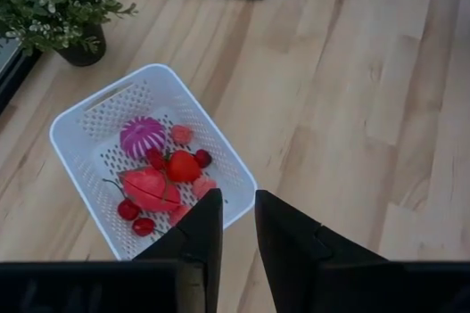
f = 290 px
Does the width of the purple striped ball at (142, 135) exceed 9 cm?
No
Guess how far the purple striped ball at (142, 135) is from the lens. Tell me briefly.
Roughly 33.4 cm.
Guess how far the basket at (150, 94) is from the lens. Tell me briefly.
Close to 35.7 cm.
